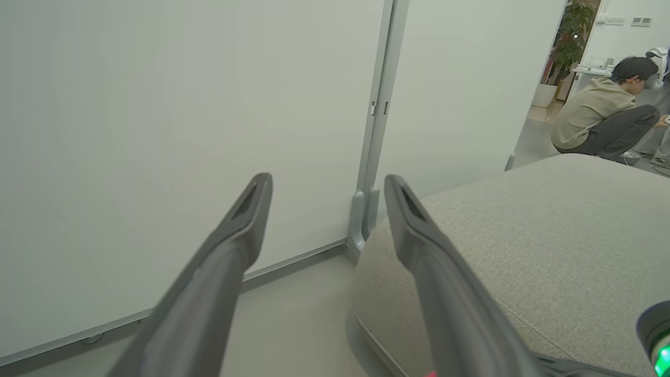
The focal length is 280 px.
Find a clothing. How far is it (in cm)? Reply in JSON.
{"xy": [616, 134], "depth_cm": 165.7}
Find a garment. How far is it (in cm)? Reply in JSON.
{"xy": [603, 99], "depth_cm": 170.6}
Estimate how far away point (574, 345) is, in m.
0.309
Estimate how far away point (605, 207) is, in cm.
56.0
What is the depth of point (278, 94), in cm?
57.6
